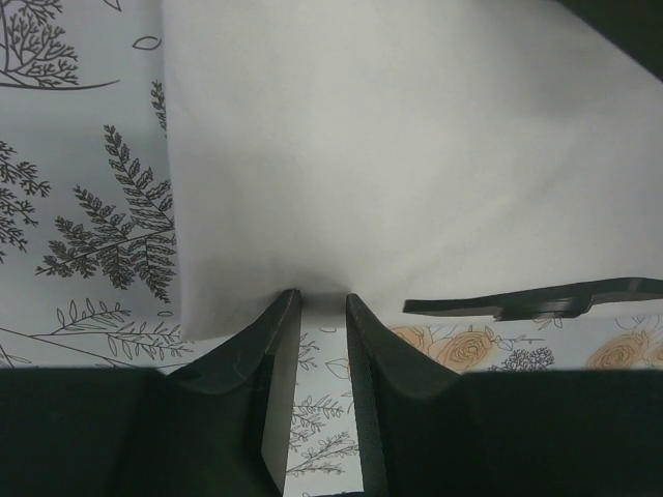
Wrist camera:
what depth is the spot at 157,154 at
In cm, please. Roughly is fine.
Roughly 12 centimeters.
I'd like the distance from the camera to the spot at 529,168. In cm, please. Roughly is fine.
14 centimeters or so.
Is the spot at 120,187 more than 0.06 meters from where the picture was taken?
Yes.
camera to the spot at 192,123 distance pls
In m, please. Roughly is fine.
Close to 0.11 meters.
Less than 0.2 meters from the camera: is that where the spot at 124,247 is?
Yes.
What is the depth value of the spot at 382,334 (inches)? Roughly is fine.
4 inches, roughly.
